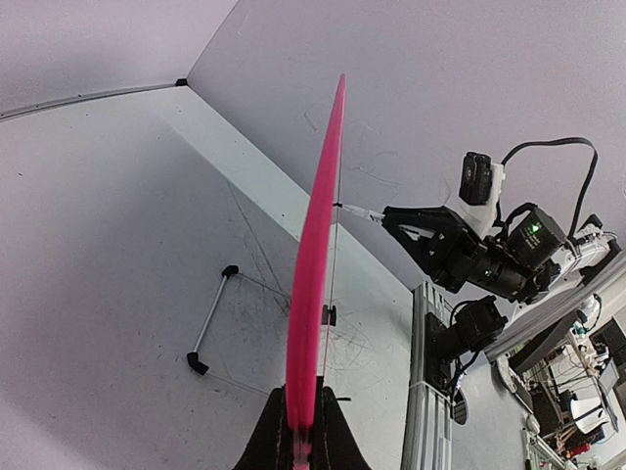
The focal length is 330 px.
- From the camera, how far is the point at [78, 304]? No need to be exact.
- 26 cm.
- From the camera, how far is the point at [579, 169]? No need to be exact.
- 54 cm.
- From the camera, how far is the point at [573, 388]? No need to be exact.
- 255 cm.
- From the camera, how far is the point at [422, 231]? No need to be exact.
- 35 cm.
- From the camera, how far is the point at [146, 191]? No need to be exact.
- 41 cm.
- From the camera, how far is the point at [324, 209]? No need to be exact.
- 8 cm.
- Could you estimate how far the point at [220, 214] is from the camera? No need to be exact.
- 49 cm.
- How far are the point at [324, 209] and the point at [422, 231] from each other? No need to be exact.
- 30 cm.
